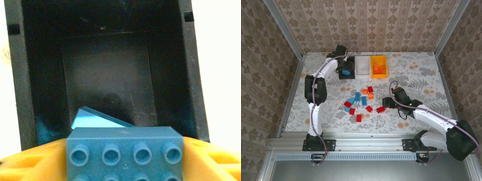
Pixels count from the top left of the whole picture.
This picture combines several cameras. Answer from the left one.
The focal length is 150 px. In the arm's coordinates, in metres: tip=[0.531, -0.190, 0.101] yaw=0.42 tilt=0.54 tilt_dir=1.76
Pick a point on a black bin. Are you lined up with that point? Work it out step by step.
Black bin: pixel (22, 94)
Spot straight below the gripper: (124, 144)
Gap right in the image ≈ -0.062 m
Gap up in the image ≈ 0.033 m
Image right, in the arm's axes = (cos(yaw), sin(yaw)) = (cos(0.42), sin(0.42)) = (0.913, 0.408)
Image up, in the arm's axes = (-sin(yaw), cos(yaw)) = (-0.408, 0.913)
Move = gap right × image right + gap up × image up = -0.062 × (0.913, 0.408) + 0.033 × (-0.408, 0.913) = (-0.070, 0.005) m
Goal = tip + move = (0.531, -0.190) + (-0.070, 0.005) = (0.461, -0.185) m
Distance to move = √((-0.070)² + 0.005²) = 0.070 m
Lined up (within 0.02 m)? 0.070 ≥ 0.02, so no
